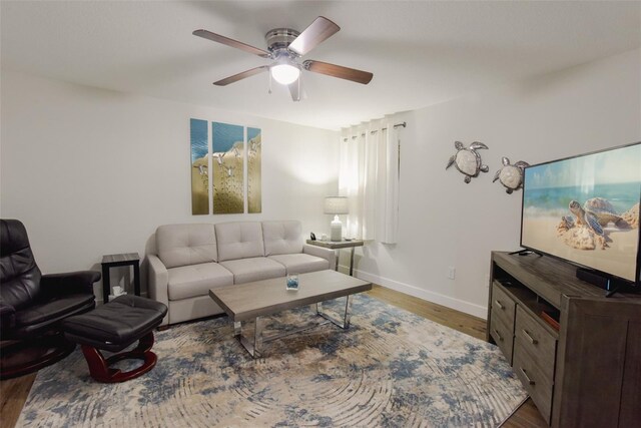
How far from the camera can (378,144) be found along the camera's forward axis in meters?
4.11

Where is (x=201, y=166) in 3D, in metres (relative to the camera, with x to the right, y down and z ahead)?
(-1.48, -0.59, 3.70)

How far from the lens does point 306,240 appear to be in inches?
180

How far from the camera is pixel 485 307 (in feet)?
10.0

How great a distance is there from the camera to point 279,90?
3.06 meters

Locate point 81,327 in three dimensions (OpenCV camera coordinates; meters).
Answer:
(-1.52, 0.72, 1.89)

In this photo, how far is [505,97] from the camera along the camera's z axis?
286cm

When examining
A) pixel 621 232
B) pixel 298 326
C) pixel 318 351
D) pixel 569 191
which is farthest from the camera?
pixel 298 326

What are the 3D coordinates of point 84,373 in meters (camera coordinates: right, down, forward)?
(-1.63, 1.10, 2.04)

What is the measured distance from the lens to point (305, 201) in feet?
15.3

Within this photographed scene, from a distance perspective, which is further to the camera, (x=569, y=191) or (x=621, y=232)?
(x=569, y=191)

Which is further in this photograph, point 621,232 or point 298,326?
point 298,326

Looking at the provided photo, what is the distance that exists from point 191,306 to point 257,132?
2.39 m

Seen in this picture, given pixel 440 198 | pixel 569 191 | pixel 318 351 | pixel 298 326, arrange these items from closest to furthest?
pixel 569 191
pixel 318 351
pixel 298 326
pixel 440 198

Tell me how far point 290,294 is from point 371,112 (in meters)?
2.54

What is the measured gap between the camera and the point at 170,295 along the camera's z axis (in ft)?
8.98

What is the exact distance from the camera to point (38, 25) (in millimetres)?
1905

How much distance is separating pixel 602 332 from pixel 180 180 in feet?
12.7

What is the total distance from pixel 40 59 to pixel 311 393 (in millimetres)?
3299

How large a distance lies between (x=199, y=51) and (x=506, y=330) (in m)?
3.08

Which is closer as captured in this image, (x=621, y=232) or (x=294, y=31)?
(x=621, y=232)

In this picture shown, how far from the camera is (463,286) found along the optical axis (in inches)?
128

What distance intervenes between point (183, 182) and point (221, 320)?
5.66 ft
